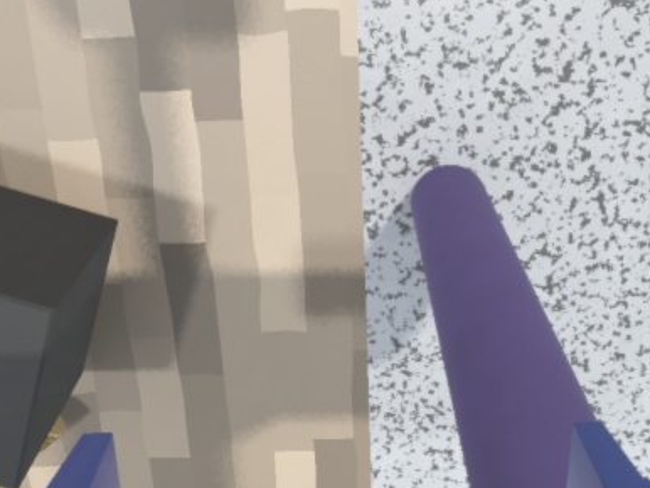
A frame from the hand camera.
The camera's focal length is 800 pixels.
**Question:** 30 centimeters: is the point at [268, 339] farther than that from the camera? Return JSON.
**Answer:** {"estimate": false}

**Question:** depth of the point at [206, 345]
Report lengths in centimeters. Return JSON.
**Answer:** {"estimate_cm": 24.5}

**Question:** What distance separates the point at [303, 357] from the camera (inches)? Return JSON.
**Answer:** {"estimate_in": 9.7}

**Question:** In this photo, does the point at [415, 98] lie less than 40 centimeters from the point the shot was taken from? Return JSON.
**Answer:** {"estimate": false}

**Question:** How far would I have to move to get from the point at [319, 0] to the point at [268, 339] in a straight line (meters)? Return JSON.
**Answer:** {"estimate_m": 0.100}

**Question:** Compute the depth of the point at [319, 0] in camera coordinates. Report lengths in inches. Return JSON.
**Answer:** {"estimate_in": 8.0}

